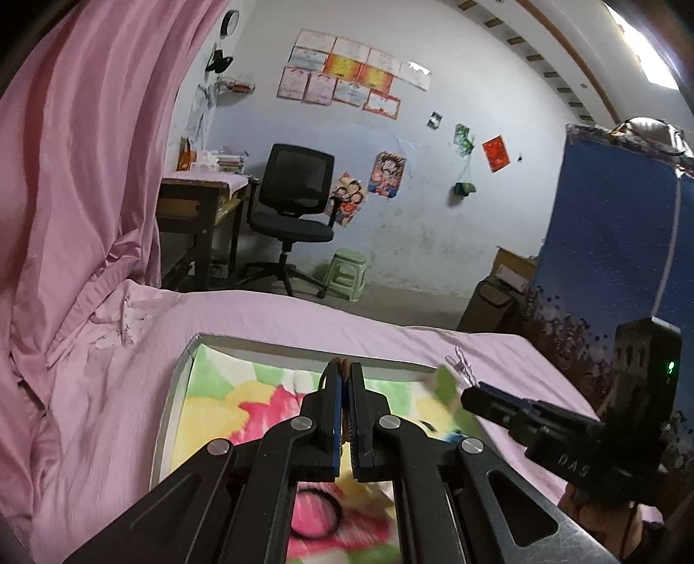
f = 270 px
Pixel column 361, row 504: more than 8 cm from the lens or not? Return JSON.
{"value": true}
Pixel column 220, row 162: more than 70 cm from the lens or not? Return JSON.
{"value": true}
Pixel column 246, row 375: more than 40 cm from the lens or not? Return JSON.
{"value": false}
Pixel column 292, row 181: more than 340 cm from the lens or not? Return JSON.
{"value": false}
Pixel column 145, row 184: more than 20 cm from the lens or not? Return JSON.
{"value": true}
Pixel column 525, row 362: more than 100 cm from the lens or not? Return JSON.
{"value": false}
